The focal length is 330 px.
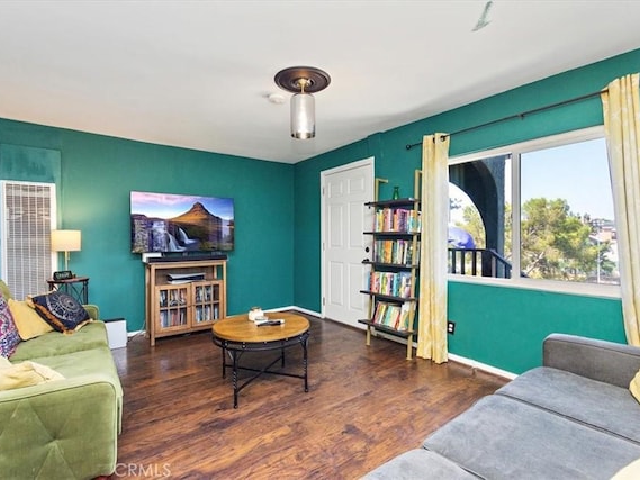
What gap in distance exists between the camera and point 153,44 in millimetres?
2052

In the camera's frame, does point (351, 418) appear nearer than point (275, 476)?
No

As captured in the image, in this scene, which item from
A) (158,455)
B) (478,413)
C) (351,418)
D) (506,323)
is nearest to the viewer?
(478,413)

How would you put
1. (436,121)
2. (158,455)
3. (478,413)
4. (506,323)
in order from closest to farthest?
(478,413)
(158,455)
(506,323)
(436,121)

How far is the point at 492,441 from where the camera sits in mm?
1221

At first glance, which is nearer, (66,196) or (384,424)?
(384,424)

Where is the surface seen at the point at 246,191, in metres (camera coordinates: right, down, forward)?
(-1.10, -0.72, 4.97)

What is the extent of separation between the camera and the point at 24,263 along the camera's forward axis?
3.38 metres

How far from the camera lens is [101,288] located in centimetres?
385

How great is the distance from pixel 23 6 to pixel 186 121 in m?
1.75

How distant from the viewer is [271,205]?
523cm

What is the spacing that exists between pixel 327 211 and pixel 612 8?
11.2 feet

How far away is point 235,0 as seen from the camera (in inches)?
66.4

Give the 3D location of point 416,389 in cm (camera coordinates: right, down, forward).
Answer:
(75, 116, 259)

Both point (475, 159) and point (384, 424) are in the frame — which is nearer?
point (384, 424)

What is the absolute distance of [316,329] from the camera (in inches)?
168

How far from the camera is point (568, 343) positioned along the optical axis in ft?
6.11

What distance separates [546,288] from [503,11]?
193cm

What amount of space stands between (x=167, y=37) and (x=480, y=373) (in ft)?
11.2

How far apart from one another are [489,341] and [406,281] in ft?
2.92

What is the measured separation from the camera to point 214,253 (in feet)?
15.0

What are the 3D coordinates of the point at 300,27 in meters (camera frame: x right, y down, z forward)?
(-0.11, -1.22, 1.90)

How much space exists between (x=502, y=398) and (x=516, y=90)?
240 cm
